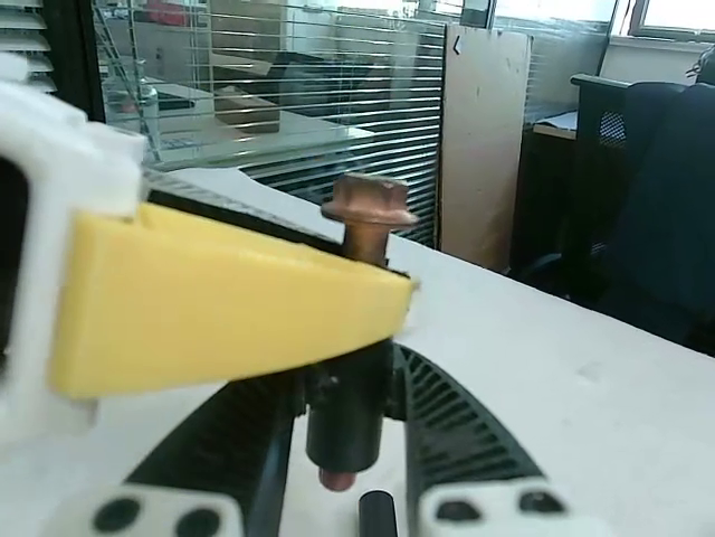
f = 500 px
Q1. Hey, which is nearer the camera, the held bolt seen at [369, 209] or the spot at [692, 460]? Tell me briefly.
A1. Closer: the held bolt seen at [369, 209]

Q2. Looking at this photo, what's the depth of the black sleeve seen at [348, 431]? In m, please. Tell me briefly.
A2. Around 0.127 m.

Q3. Find the depth of the spot at [647, 274]. In m, please. Tell me briefly.
A3. 0.649 m.

Q4. For the spot at [640, 45] and the spot at [165, 288], whose distance to the camera is larger? Answer in a sentence.
A4. The spot at [640, 45] is farther.

Q5. Is the spot at [20, 461] or is the spot at [148, 274] the farther one from the camera? Answer in a sentence.
A5. That's the spot at [20, 461].

